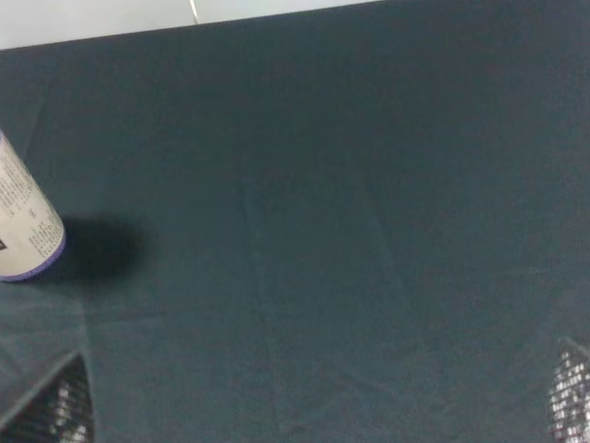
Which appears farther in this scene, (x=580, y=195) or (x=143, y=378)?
(x=580, y=195)

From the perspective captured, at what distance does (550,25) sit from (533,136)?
17.5cm

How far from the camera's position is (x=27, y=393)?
0.111m

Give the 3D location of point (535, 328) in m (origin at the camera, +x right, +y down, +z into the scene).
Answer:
(0.160, 0.071, 0.393)

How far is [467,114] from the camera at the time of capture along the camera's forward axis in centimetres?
53.5

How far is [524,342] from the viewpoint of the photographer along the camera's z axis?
1.273ft

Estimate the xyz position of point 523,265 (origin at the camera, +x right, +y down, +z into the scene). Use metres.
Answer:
(0.164, 0.032, 0.426)

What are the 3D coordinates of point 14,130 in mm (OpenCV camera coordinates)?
(-266, -86, 560)

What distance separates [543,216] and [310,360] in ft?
0.702

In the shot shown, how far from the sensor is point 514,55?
1.918 feet

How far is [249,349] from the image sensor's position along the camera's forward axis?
396mm

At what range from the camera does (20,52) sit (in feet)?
2.123

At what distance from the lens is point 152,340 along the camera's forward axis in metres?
0.405

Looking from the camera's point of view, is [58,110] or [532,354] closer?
[532,354]

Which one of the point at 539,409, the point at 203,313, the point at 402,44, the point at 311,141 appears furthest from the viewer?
the point at 402,44

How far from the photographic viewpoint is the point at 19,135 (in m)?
0.553

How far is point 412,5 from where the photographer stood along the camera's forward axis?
65.7cm

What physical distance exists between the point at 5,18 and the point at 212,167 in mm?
318

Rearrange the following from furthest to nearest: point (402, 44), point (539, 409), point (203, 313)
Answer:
point (402, 44) > point (203, 313) > point (539, 409)

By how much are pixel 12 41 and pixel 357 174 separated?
43.0 cm

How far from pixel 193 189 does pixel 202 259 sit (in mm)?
76

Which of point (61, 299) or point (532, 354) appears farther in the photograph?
point (61, 299)

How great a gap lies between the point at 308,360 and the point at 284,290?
0.058m
